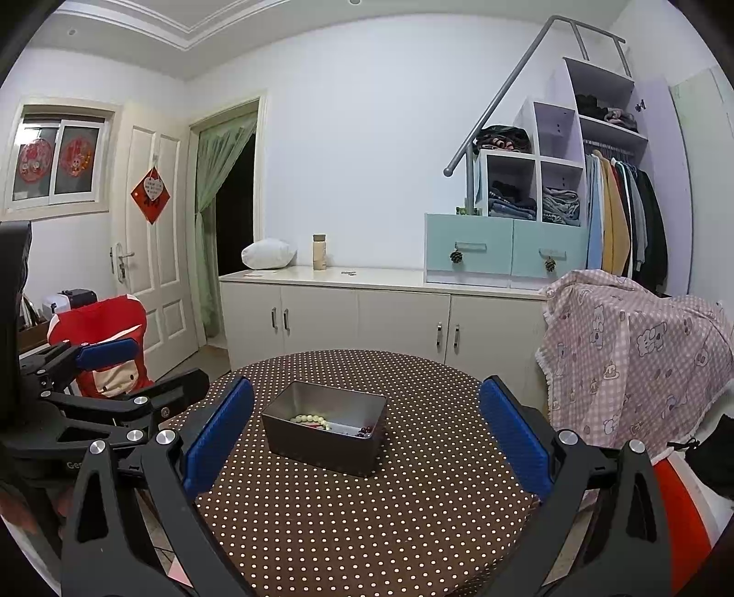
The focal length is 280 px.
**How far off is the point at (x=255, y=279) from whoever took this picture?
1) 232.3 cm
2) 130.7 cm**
2)

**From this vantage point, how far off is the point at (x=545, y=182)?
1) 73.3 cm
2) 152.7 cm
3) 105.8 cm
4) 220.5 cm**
3)

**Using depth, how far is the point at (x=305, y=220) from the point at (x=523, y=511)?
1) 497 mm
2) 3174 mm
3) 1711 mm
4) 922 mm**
3)

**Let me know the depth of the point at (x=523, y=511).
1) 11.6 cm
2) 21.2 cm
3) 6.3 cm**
2)

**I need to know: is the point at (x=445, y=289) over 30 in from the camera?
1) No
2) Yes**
2)

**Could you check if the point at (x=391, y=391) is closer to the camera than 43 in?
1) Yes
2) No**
1)

